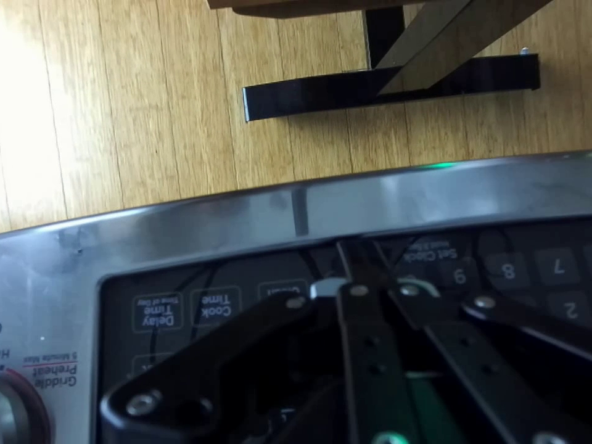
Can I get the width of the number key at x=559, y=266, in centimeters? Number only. 1.4
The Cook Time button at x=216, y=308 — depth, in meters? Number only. 0.174
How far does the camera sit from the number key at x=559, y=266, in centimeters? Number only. 17.5
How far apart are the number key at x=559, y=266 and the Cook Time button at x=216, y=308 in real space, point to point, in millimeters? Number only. 133
